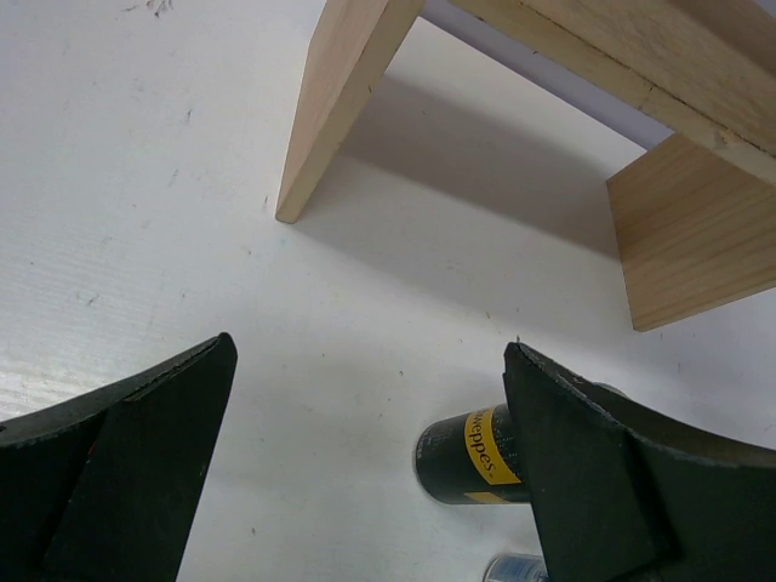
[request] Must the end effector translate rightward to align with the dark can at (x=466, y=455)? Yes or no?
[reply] Yes
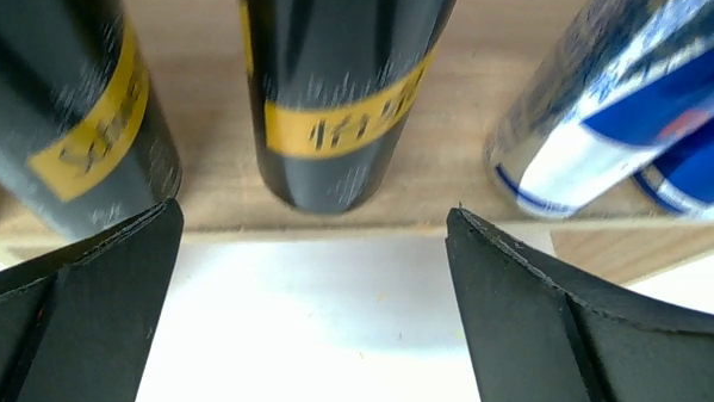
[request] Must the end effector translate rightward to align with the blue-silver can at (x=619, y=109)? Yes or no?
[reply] Yes
